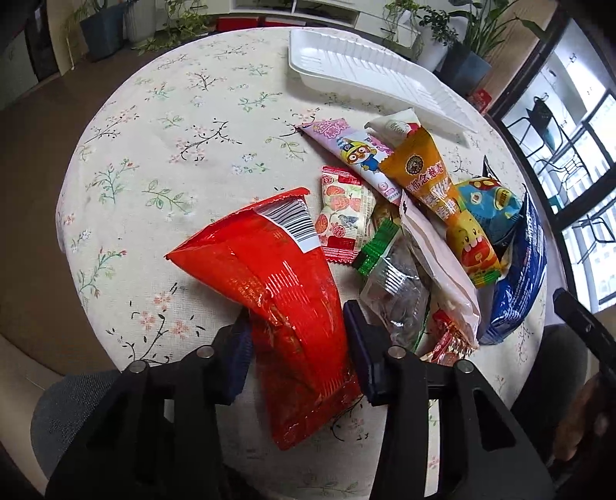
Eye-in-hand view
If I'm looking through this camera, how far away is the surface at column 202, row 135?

Depth: 17.7 cm.

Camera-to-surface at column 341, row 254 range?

Maybe 15.0 cm.

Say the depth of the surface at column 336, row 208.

I'd say 15.5 cm.

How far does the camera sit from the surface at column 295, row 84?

The camera is 23.2 cm from the surface at column 295, row 84.

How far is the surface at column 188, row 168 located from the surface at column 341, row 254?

Approximately 12.9 cm.

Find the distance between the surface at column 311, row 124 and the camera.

19.2 cm or so.

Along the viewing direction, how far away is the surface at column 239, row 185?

That's 16.4 cm.

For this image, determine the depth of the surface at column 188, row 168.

It's 16.1 cm away.

